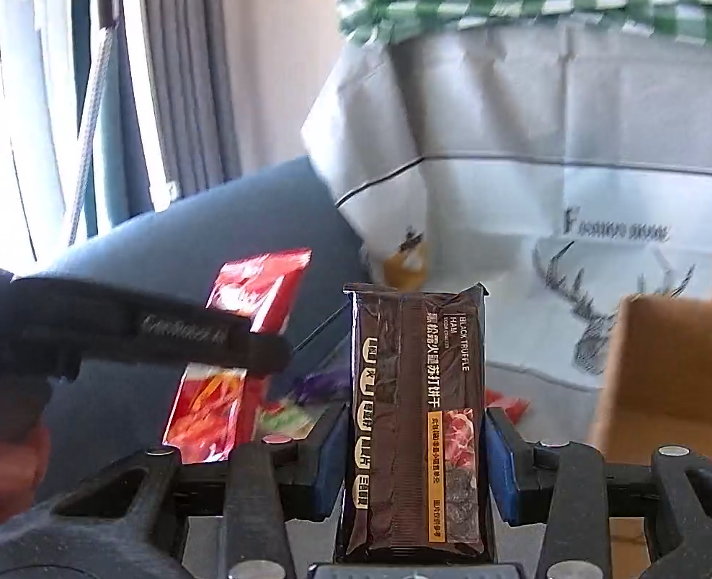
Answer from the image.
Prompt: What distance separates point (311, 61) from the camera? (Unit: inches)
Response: The camera is 36 in from point (311, 61).

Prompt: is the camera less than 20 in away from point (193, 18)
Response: no

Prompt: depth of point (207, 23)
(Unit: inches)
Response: That's 37 in.

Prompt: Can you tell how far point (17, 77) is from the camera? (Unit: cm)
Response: Estimated at 86 cm.

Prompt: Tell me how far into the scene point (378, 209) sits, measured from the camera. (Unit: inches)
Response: Looks like 23 in.

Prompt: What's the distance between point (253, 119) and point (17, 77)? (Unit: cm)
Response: Estimated: 51 cm.

